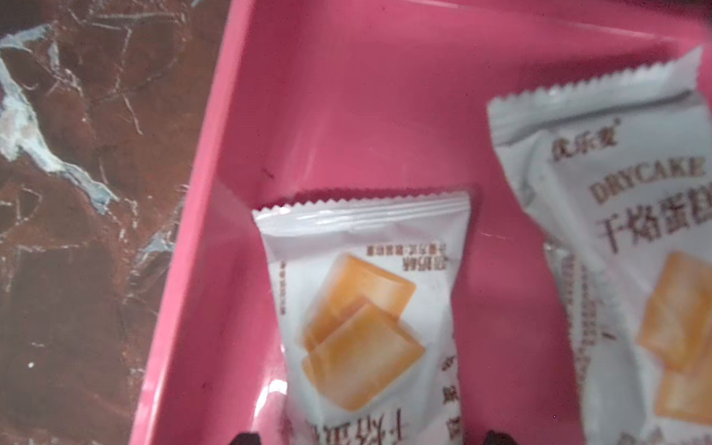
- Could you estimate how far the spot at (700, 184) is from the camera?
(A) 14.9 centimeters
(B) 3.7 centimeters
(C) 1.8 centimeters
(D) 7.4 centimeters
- D
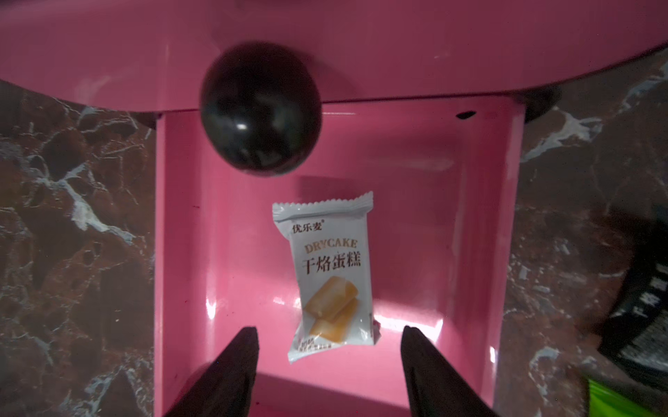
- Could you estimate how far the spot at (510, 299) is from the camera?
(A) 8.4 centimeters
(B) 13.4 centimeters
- B
